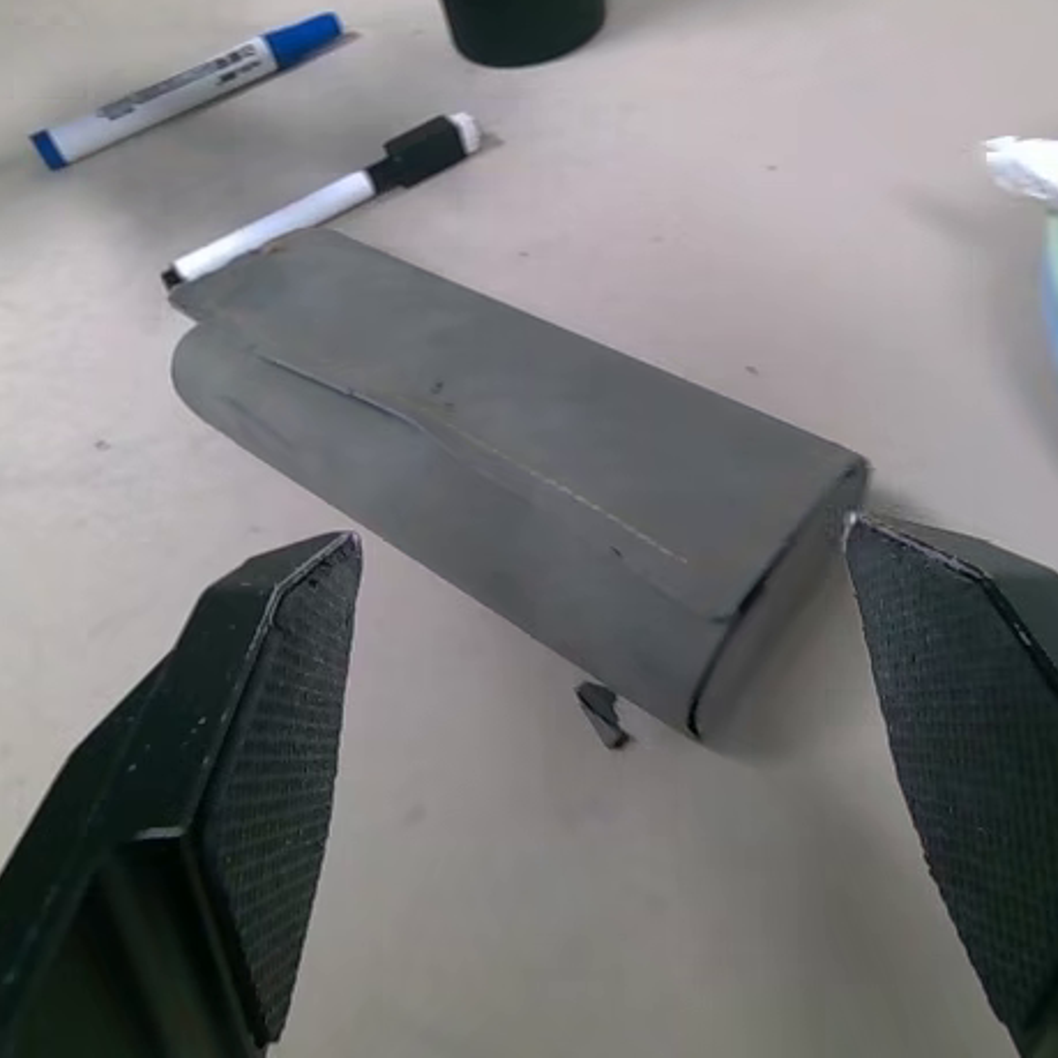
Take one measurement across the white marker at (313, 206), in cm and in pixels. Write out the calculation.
Physical size ≈ 11.2 cm
Endpoints: (164, 281), (475, 126)
Apparent size = √((475 − 164)² + (281 − 126)²) = 347 px
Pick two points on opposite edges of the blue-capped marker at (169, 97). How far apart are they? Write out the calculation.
Physical size ≈ 13.0 cm
Endpoints: (40, 154), (340, 23)
Apparent size = √((340 − 40)² + (154 − 23)²) = 327 px
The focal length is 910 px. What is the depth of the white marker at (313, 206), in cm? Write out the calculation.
Depth = focal length × physical size ÷ apparent size = 910 × 11.2 ÷ 347 = 29.4 cm
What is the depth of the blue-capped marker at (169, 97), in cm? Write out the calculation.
Depth = focal length × physical size ÷ apparent size = 910 × 13.0 ÷ 327 = 36.2 cm
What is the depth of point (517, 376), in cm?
18.7
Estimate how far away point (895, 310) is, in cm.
22.3
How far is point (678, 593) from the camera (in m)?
0.151
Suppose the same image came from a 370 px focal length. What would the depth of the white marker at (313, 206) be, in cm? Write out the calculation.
Depth = focal length × physical size ÷ apparent size = 370 × 11.2 ÷ 347 = 11.9 cm
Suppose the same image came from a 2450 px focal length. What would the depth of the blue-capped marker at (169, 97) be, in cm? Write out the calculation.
Depth = focal length × physical size ÷ apparent size = 2450 × 13.0 ÷ 327 = 97.4 cm
